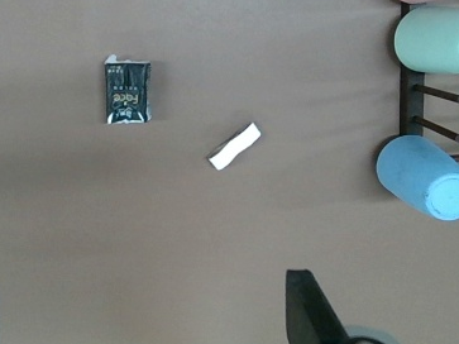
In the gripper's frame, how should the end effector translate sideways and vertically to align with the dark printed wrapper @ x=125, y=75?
1.7 in left and 1.7 in up
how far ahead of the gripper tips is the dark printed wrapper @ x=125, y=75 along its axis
about 16.4 in
